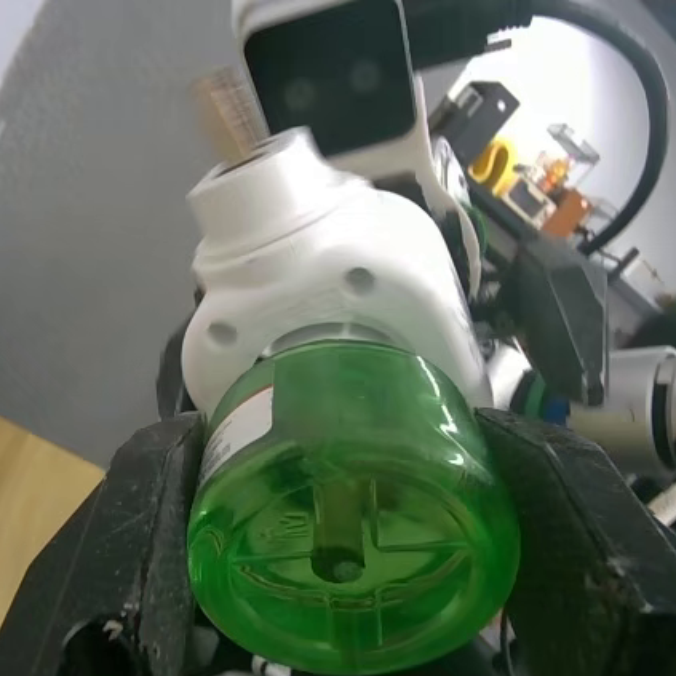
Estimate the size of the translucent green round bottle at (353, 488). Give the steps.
Actual size: about 4.8 cm
Opposite edges: (353, 342), (353, 673)
Apparent size = 673 - 342 = 331 px
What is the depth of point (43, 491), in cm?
51.9
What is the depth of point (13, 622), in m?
0.060
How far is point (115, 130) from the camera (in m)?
0.628
